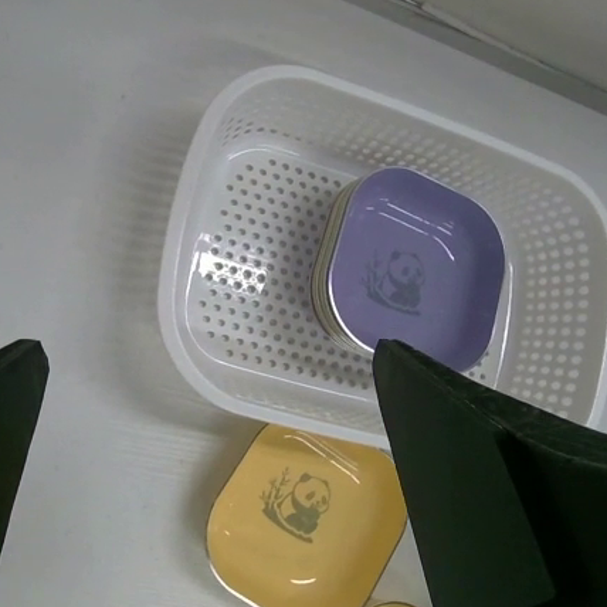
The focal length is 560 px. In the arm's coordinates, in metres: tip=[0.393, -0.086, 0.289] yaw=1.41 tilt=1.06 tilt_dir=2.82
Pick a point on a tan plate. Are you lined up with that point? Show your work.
Tan plate: pixel (305, 526)
Where the gripper would land if it went straight down: (118, 364)
Offset right in the image ≈ 0.148 m
Offset up in the image ≈ -0.127 m
Image right, in the arm's axes = (cos(yaw), sin(yaw)) = (cos(1.41), sin(1.41)) = (0.160, 0.987)
Image up, in the arm's axes = (-sin(yaw), cos(yaw)) = (-0.987, 0.160)
Move = offset right × image right + offset up × image up = 0.148 × (0.160, 0.987) + (-0.127) × (-0.987, 0.160) = (0.149, 0.126) m
New position = tip + move = (0.393, -0.086) + (0.149, 0.126) = (0.542, 0.040) m
Distance to move = √(0.149² + 0.126²) = 0.195 m
Lined up (within 0.02 m)? 0.195 ≥ 0.02, so no
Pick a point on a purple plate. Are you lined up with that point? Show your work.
Purple plate: pixel (419, 260)
Where the gripper would land if it went straight down: (118, 364)
Offset right in the image ≈ 0.232 m
Offset up in the image ≈ 0.082 m
Image right, in the arm's axes = (cos(yaw), sin(yaw)) = (cos(1.41), sin(1.41)) = (0.160, 0.987)
Image up, in the arm's axes = (-sin(yaw), cos(yaw)) = (-0.987, 0.160)
Move = offset right × image right + offset up × image up = 0.232 × (0.160, 0.987) + 0.082 × (-0.987, 0.160) = (-0.044, 0.242) m
New position = tip + move = (0.393, -0.086) + (-0.044, 0.242) = (0.349, 0.156) m
Distance to move = √((-0.044)² + 0.242²) = 0.246 m
Lined up (within 0.02 m)? 0.246 ≥ 0.02, so no
